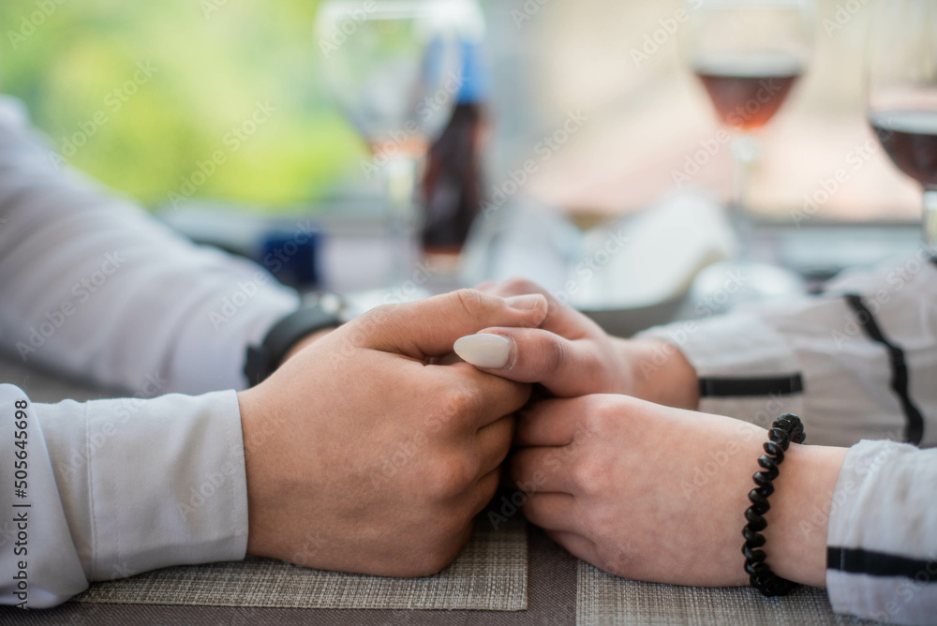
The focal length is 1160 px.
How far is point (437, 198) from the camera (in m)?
0.825
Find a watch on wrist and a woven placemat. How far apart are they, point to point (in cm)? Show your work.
Watch on wrist: pixel (291, 335), depth: about 61.2 cm
Woven placemat: pixel (309, 587), depth: about 47.9 cm
Gap in the image plane: about 10.5 cm
Depth gap = 61.2 - 47.9 = 13.3 cm
Straight-line distance = sqrt(gap in the image plane^2 + depth gap^2) = sqrt(10.5^2 + 13.3^2) = 16.9 cm
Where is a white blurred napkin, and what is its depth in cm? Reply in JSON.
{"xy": [603, 252], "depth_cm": 76.7}
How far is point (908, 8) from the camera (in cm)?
56.8
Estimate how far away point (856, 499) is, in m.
0.464
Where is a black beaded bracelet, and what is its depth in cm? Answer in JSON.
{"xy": [761, 505], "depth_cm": 47.4}
